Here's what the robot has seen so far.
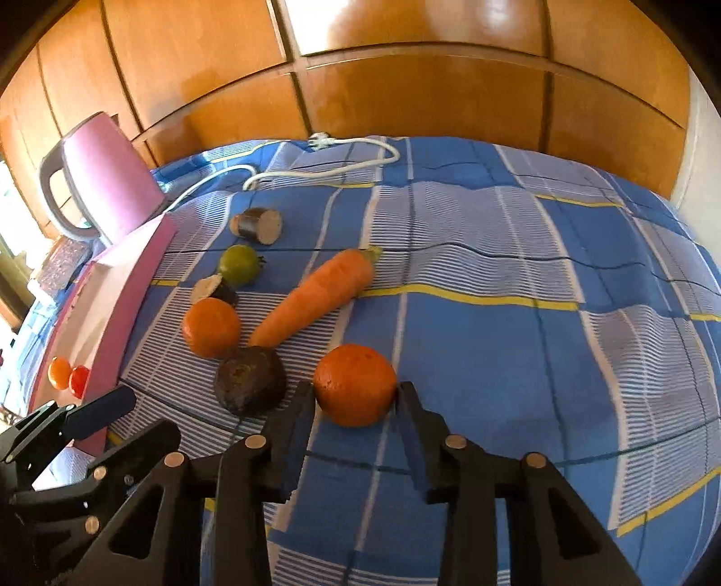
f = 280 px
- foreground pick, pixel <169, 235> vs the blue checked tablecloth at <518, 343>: the blue checked tablecloth at <518, 343>
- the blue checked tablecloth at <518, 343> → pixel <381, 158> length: 27.6cm
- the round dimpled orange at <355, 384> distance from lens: 10.9cm
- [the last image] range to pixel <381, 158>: 30.7cm
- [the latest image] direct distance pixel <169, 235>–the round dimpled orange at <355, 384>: 31.9cm
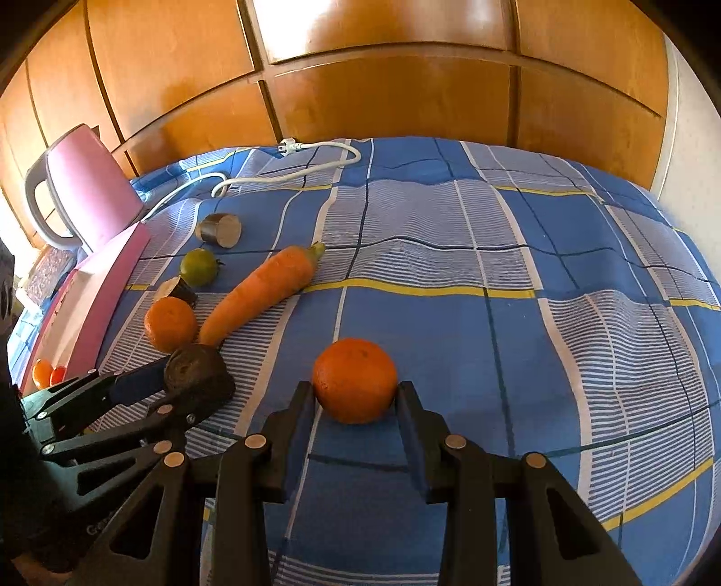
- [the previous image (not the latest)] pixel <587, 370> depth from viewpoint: 11.9cm
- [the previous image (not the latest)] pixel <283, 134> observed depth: 38.9cm
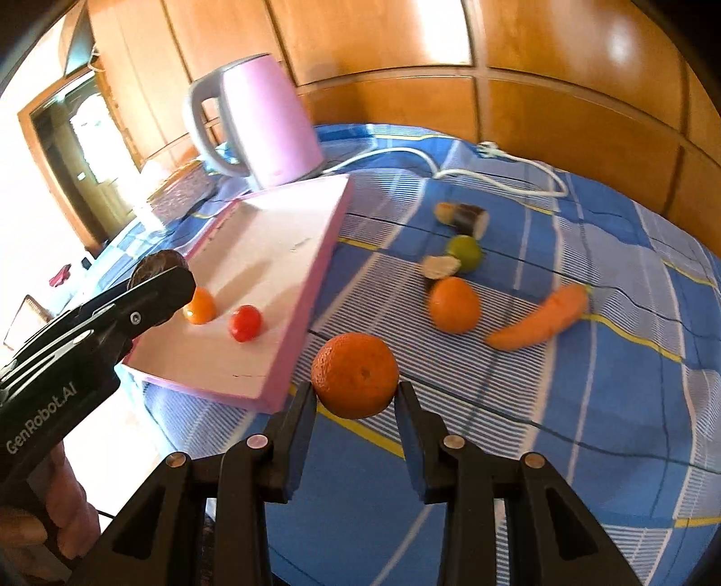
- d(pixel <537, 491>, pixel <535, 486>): 0.2cm
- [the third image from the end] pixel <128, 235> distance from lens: 28.4cm
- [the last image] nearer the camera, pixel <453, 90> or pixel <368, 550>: pixel <368, 550>
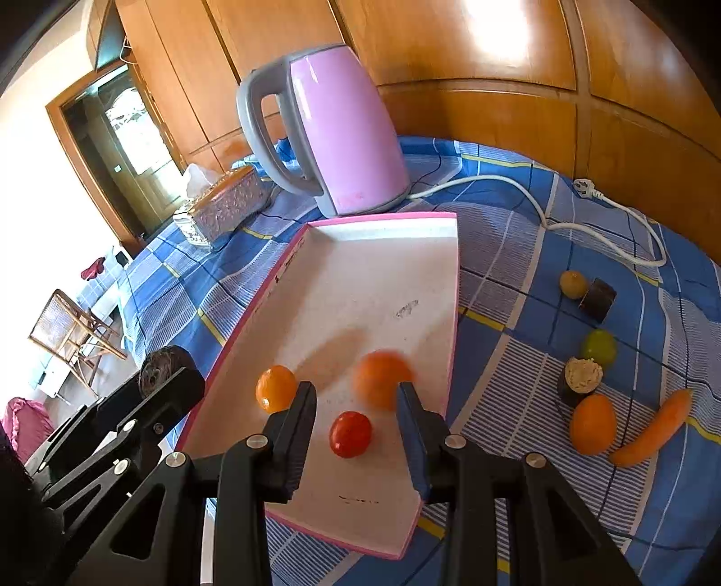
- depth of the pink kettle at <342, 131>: 27.0cm
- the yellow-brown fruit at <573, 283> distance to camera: 18.7cm
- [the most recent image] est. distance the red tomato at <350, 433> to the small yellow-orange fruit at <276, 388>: 6.6cm
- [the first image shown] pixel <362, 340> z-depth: 16.3cm
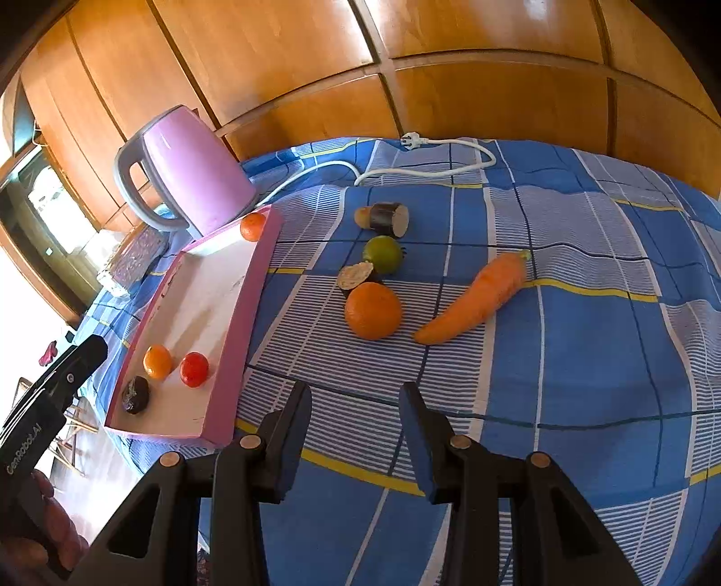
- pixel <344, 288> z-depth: 21.0cm
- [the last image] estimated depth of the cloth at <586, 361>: 13.1cm
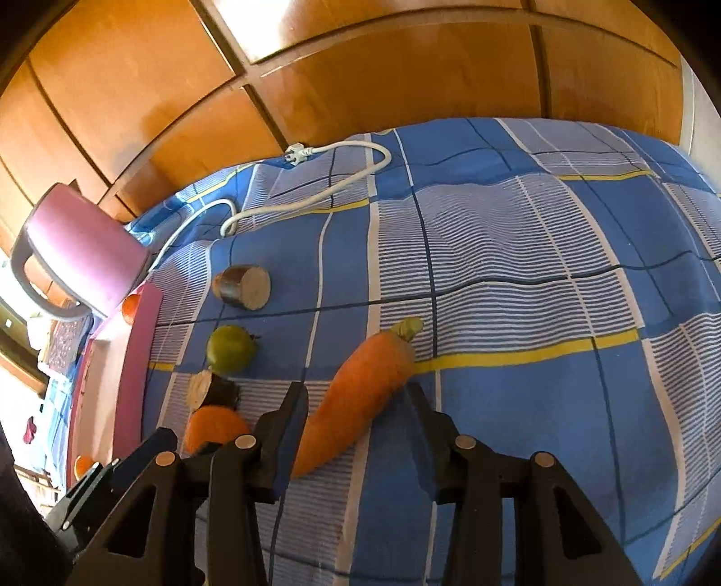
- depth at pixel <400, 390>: 13.5cm
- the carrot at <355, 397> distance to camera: 12.1cm
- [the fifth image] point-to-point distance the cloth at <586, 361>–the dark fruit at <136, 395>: 38.9cm
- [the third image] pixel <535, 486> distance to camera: 5.2cm
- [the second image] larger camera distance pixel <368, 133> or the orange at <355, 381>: pixel <368, 133>
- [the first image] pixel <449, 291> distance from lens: 17.4cm
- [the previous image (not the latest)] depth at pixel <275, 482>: 6.3cm
